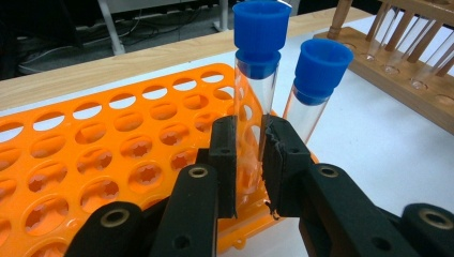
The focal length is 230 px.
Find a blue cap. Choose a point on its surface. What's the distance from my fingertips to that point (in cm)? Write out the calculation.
Where the fingertips would meet: pixel (246, 144), depth ≈ 11.4 cm
Blue cap: pixel (326, 59), depth ≈ 7.4 cm
Ahead = object depth - fingertip depth = 7.4 - 11.4 = -4.0 cm
Right of the fingertips ≈ 2.2 cm
Down from the fingertips ≈ -3.0 cm
Straight-line distance = sqrt(ahead^2 + right^2 + down^2) = sqrt((-4.0)^2 + 2.2^2 + (-3.0)^2) = 5.5 cm
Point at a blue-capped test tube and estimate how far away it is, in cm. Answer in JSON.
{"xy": [262, 16], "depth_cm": 5.3}
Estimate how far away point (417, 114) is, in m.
0.23
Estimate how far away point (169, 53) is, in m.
0.34
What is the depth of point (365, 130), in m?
0.21
